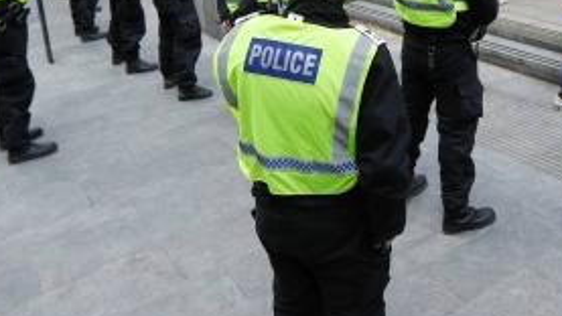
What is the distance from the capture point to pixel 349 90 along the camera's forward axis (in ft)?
7.95

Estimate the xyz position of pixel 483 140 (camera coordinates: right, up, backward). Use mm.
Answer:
(1663, 132, -5743)

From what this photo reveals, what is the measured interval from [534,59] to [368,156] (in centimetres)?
509

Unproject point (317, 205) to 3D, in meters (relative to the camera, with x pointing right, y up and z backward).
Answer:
(0.14, -0.17, -2.64)

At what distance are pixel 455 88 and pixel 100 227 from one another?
8.31 feet

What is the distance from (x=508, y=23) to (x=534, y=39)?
486mm

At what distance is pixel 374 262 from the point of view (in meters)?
2.75

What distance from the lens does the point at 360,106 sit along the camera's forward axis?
2.46 meters

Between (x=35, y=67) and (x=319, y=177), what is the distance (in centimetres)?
714

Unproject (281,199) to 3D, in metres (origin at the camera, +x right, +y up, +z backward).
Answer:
(0.01, -0.15, -2.71)

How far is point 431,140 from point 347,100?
3.60m

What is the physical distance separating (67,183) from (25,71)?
3.57 feet

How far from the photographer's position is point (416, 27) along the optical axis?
170 inches

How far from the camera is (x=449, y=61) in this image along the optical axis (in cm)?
425

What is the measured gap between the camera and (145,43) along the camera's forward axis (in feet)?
31.3

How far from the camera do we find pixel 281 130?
2570 mm

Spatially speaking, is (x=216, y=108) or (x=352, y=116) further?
(x=216, y=108)

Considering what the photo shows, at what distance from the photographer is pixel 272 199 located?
2.74m

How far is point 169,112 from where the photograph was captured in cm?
716
